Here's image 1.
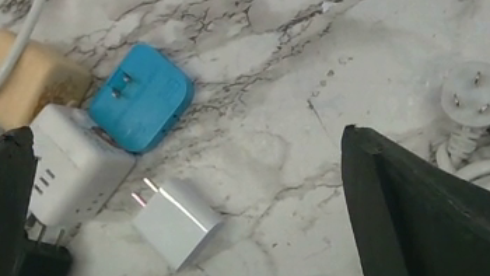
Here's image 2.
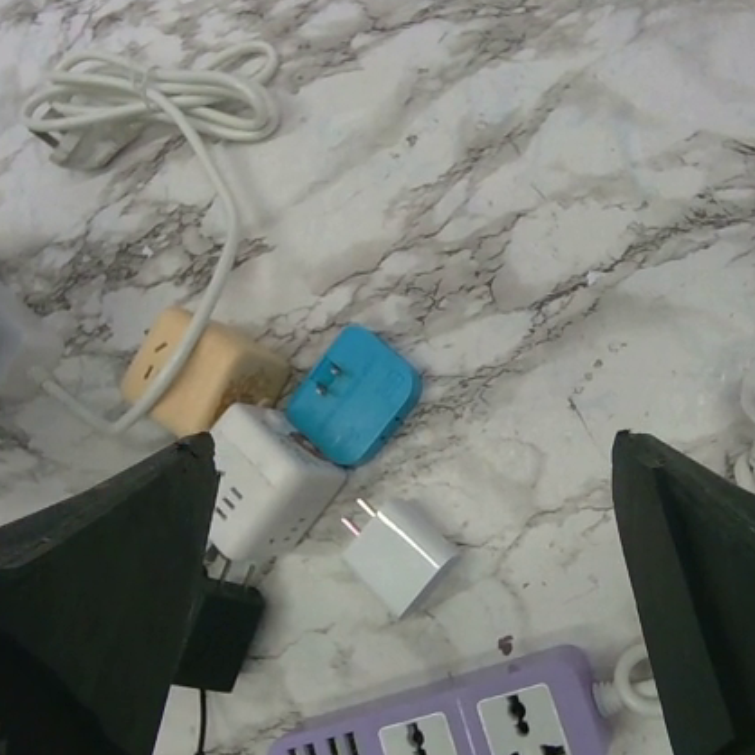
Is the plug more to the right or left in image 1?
Left.

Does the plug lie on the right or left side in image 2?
Left.

